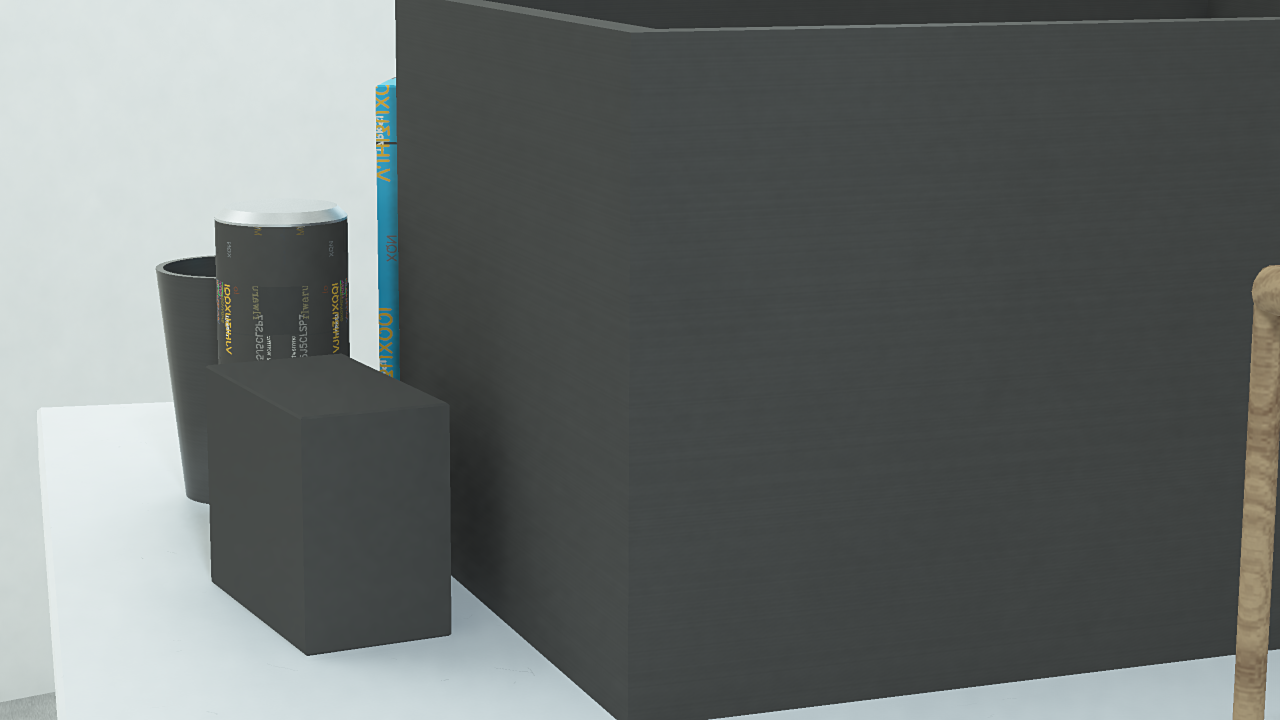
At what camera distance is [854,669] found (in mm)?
839

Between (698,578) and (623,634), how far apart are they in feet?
0.10

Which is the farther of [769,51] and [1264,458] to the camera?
[769,51]

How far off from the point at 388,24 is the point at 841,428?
2.83 meters

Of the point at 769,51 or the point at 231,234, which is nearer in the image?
the point at 769,51

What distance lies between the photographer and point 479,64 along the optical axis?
2.995ft

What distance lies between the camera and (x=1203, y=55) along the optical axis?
845 millimetres

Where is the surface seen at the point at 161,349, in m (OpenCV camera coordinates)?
(-0.645, -0.014, 3.452)

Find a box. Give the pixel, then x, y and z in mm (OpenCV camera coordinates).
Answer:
(330, 501), at (-106, 49, 880)

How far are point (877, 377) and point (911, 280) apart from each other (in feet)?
0.11

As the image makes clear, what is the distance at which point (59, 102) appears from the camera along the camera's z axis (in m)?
3.31

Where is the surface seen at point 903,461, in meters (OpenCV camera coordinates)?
(0.086, 0.033, 0.832)

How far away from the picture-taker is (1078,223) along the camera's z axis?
83.9cm

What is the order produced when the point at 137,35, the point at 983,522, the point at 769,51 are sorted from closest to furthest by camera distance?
1. the point at 769,51
2. the point at 983,522
3. the point at 137,35

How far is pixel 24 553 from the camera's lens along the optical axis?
338.2 cm

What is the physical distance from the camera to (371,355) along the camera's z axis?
3.65 m

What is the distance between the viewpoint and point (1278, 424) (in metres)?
0.62

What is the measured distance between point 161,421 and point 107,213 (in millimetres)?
2180
